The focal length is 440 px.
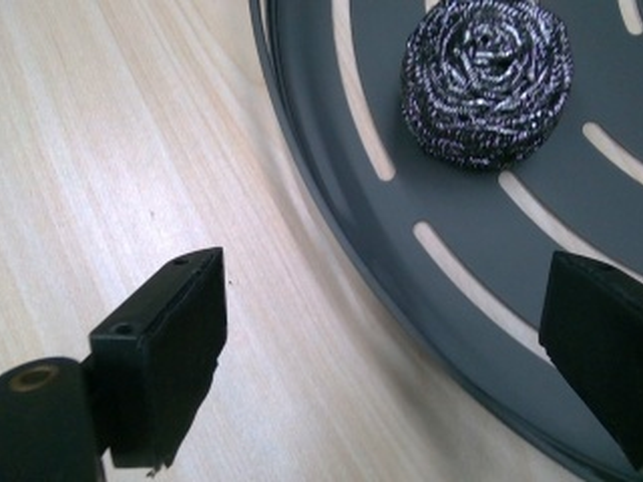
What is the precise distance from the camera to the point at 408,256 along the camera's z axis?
17.3 centimetres

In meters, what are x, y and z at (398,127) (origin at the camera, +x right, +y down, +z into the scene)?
(0.032, -0.047, 0.181)

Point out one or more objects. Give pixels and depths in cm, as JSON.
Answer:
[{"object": "dark slotted corner tray", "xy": [501, 237], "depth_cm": 17.1}, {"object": "steel wool scourer", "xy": [487, 81], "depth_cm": 14.0}]

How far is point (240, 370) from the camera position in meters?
0.176

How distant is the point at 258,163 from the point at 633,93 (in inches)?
6.24

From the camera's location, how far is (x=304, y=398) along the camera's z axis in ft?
0.564

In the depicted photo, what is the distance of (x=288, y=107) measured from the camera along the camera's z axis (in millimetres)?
181

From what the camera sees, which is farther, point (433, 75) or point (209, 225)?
point (209, 225)

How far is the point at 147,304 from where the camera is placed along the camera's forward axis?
0.244ft

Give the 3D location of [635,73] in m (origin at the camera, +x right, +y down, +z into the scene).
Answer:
(0.131, -0.070, 0.174)

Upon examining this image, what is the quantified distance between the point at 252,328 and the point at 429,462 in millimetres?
86

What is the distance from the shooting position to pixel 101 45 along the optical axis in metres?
0.199

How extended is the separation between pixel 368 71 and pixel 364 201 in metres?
0.057

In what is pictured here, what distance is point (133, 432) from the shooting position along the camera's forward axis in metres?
0.068

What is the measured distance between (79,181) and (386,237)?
13.4 cm

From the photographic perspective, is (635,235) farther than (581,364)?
Yes

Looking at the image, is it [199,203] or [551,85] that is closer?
[551,85]

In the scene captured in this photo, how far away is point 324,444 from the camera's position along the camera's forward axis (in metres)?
0.169
